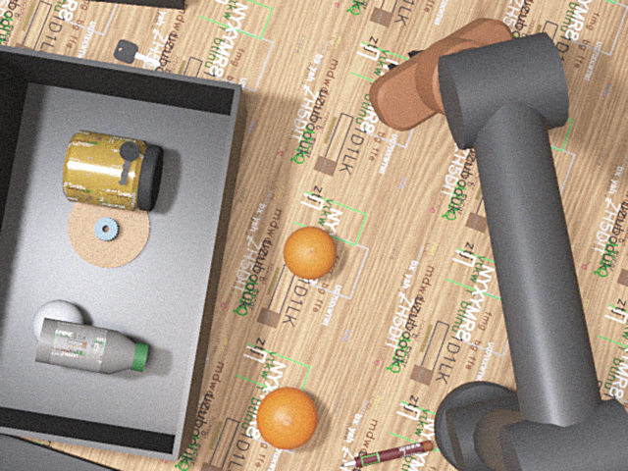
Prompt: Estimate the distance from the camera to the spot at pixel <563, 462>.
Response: approx. 0.82 m

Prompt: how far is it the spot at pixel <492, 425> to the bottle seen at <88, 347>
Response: approx. 0.43 m

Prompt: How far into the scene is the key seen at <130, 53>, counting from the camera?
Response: approx. 1.32 m

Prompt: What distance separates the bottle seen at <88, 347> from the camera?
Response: approx. 1.21 m

